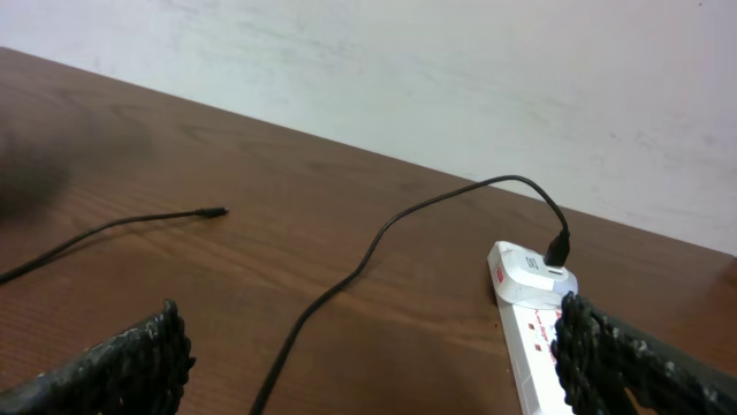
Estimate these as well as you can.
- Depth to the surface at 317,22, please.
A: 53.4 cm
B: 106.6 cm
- A
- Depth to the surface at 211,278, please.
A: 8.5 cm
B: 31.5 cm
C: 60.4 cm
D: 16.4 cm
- B
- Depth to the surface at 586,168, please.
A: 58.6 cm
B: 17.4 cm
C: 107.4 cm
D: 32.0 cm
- A
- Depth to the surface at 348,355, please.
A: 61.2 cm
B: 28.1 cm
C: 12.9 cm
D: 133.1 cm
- B
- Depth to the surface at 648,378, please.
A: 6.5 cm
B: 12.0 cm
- A
